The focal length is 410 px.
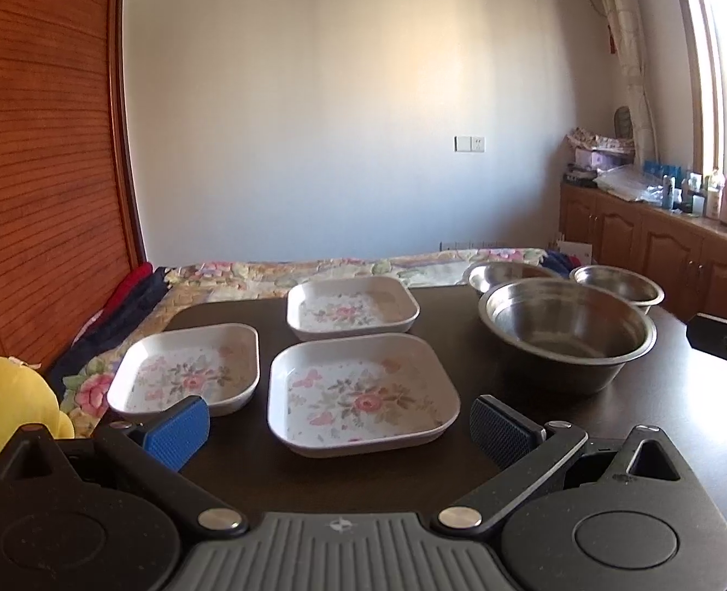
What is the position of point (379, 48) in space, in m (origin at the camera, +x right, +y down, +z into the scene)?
(0.098, -1.292, 1.855)

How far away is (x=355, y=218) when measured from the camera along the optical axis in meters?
2.181

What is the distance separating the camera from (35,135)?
67.2 cm

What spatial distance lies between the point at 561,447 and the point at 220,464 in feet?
0.827

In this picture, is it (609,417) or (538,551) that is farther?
(609,417)

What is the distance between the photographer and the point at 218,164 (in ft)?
6.663

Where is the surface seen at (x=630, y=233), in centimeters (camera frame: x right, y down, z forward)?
(121.4, -28.7, 154.9)

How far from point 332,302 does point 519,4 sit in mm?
2273

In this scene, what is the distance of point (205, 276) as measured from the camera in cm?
135.2

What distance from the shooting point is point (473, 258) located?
1486mm

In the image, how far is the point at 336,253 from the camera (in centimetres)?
224.2

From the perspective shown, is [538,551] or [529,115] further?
[529,115]

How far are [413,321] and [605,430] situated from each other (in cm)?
25.2

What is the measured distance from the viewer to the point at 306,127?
199.5 centimetres

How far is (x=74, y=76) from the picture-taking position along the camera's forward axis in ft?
2.564

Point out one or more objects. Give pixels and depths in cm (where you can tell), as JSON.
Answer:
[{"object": "floral bedspread", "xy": [339, 267]}, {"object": "wooden slatted wardrobe", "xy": [23, 145], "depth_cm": 62.9}, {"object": "dark table", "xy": [695, 429]}, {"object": "large steel bowl", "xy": [566, 335], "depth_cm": 39.8}]

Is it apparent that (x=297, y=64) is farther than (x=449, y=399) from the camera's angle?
Yes

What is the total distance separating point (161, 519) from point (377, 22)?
90.12 inches
